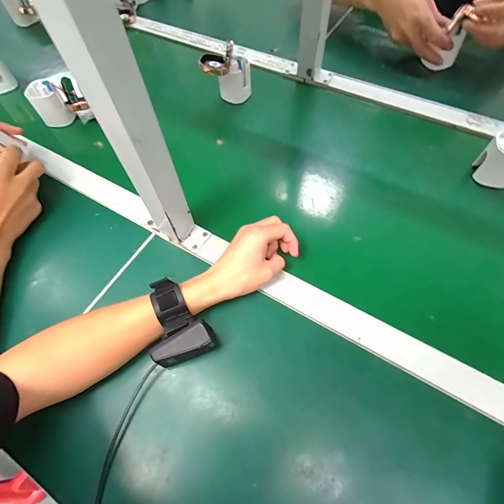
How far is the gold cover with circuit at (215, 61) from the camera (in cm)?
53.2
